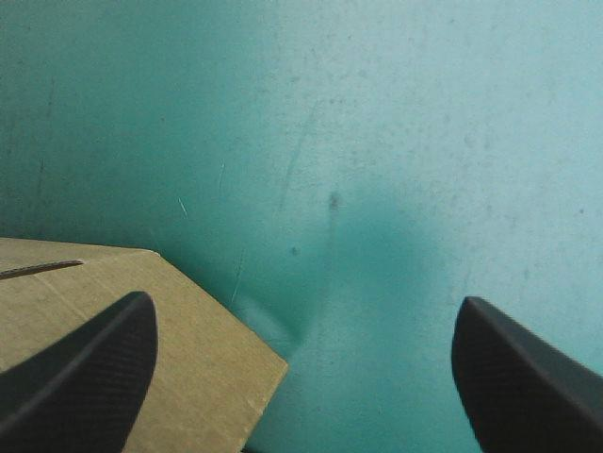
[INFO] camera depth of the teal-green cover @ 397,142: 27 centimeters
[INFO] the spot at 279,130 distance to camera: 28 centimeters
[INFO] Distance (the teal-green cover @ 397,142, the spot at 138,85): 16 centimeters
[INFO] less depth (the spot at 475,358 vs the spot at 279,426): the spot at 475,358
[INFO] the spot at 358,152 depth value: 27 centimeters
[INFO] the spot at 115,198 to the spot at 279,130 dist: 11 centimeters
